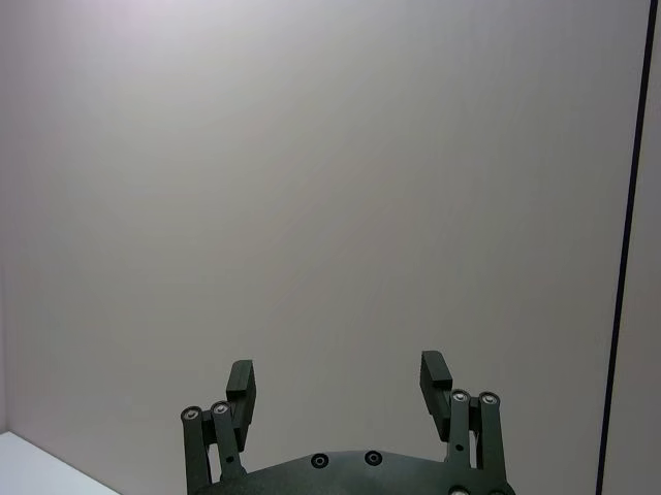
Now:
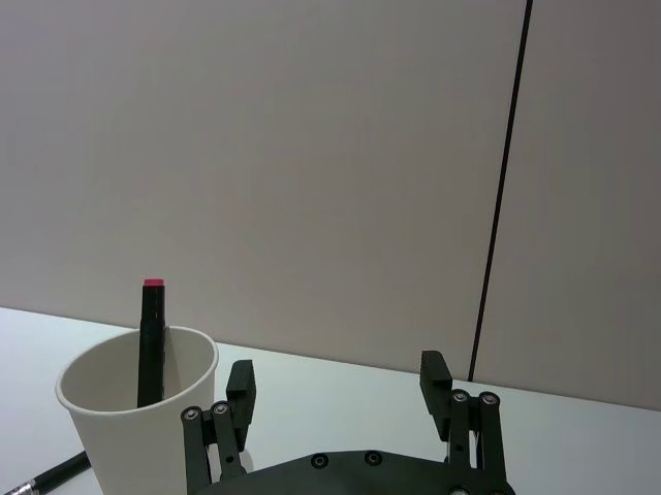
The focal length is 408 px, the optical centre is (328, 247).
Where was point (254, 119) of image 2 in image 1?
[356, 419]
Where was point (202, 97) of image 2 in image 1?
[315, 391]
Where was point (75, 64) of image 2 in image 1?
[224, 342]
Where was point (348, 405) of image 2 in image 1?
out of view
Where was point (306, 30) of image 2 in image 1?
[405, 366]
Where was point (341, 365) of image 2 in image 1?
out of view
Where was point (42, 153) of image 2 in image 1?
[187, 394]
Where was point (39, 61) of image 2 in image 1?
[199, 333]
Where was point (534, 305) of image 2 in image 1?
out of view
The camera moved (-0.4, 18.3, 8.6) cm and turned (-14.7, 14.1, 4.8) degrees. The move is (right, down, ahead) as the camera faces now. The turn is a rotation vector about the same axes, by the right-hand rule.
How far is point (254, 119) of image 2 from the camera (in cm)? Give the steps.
Match in image 1: (356, 419)
Lens distortion: small
Without the rotation = (356, 419) rotated by (14.7, -14.1, -4.8) degrees = (265, 308)
Parallax in y = 308 - 119 = 189 px
Pixels from centre = 308 - 247 = 61 px
Depth = (focal length * move down - pixels from centre * move ahead) / parallax = (408 * 18.3 - 61 * 8.6) / 189 = (7466.4 - 524.6) / 189 = 6941.8 / 189 = 36.7 cm
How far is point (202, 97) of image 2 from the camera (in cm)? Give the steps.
Match in image 1: (315, 391)
Lens distortion: small
Without the rotation = (315, 391) rotated by (14.7, -14.1, -4.8) degrees = (223, 288)
Parallax in y = 288 - 97 = 191 px
Pixels from centre = 288 - 247 = 41 px
Depth = (focal length * move down - pixels from centre * move ahead) / parallax = (408 * 18.3 - 41 * 8.6) / 191 = (7466.4 - 352.6) / 191 = 7113.8 / 191 = 37.2 cm
